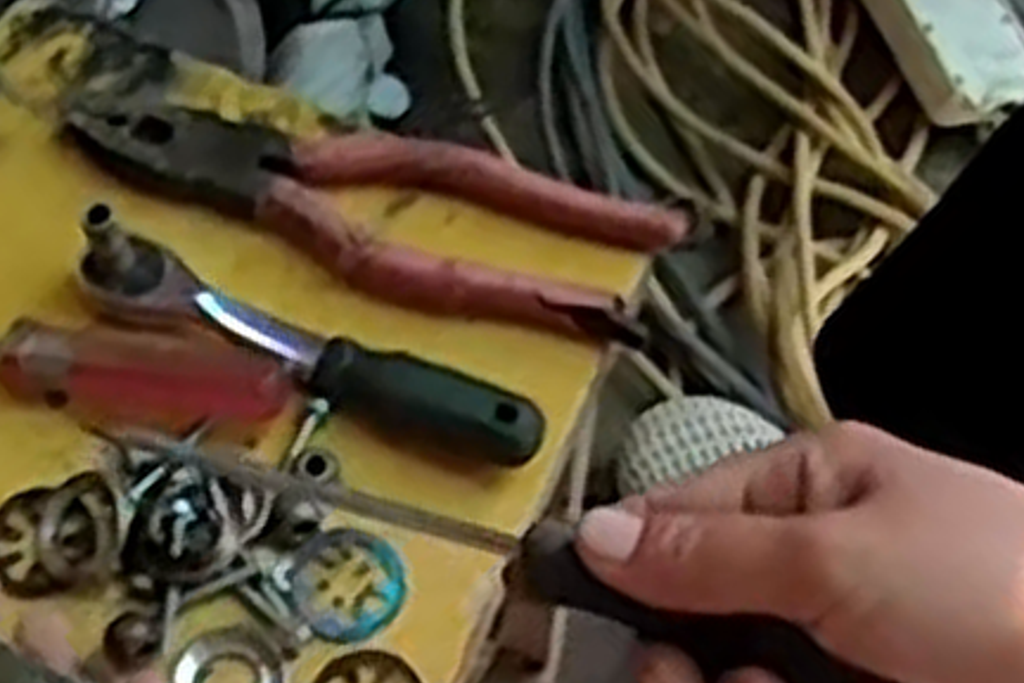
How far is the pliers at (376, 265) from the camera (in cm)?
57.6
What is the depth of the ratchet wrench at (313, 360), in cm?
54.0
